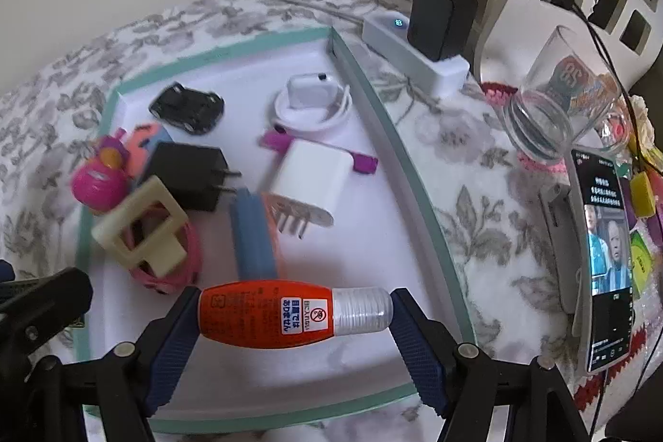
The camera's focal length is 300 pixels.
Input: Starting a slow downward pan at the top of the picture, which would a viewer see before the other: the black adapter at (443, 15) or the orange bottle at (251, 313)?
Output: The black adapter
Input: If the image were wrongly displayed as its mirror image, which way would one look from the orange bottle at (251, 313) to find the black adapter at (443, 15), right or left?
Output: Left
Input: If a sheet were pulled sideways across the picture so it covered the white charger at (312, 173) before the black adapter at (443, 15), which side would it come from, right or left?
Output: Left
